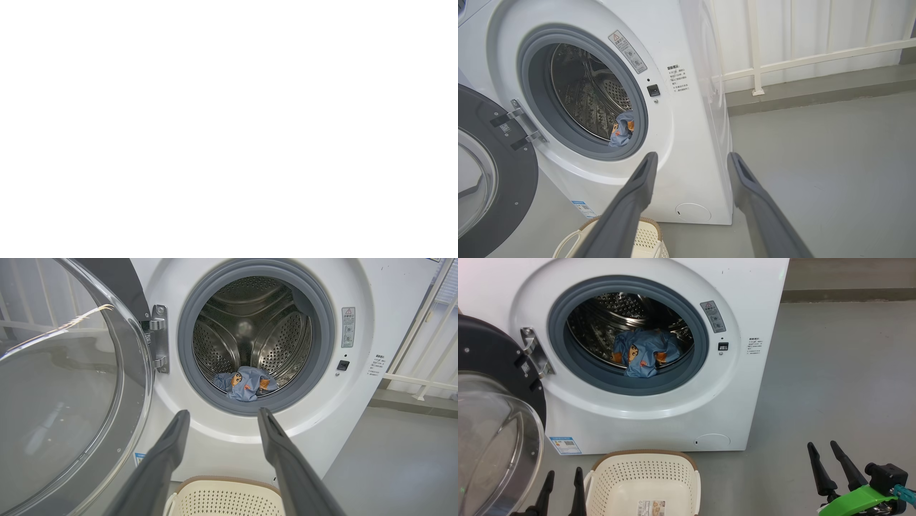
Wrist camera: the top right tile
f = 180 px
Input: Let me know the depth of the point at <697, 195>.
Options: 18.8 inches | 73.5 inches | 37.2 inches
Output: 18.8 inches
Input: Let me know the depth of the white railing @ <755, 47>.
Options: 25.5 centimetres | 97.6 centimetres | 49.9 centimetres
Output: 97.6 centimetres
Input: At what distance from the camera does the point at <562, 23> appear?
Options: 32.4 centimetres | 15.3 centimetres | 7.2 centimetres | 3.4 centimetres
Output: 32.4 centimetres
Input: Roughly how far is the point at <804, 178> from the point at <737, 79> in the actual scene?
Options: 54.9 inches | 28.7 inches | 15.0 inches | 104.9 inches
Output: 28.7 inches
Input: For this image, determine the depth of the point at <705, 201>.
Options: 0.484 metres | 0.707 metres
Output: 0.484 metres
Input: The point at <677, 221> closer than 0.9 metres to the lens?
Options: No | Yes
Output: Yes
